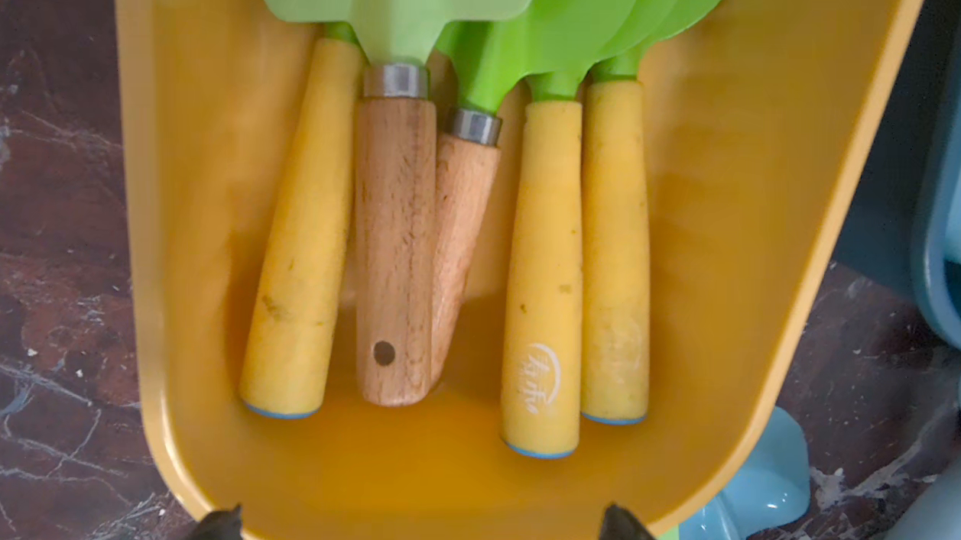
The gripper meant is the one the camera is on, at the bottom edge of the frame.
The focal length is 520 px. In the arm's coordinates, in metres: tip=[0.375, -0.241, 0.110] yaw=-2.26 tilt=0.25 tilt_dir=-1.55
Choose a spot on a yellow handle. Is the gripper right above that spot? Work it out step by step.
Yellow handle: pixel (295, 310)
Where the gripper would land: (383, 381)
Error right in the image ≈ -0.023 m
Error up in the image ≈ 0.017 m
Image right, in the arm's axes = (cos(yaw), sin(yaw)) = (cos(-2.26), sin(-2.26)) = (-0.636, -0.772)
Image up, in the arm's axes = (-sin(yaw), cos(yaw)) = (0.772, -0.636)
Move = error right * image right + error up * image up = -0.023 * (-0.636, -0.772) + 0.017 * (0.772, -0.636) = (0.028, 0.007) m
New position = tip + move = (0.375, -0.241) + (0.028, 0.007) = (0.403, -0.234) m
Distance to move = sqrt(0.028^2 + 0.007^2) = 0.029 m
Lined up (within 0.02 m)? 0.029 >= 0.02, so no
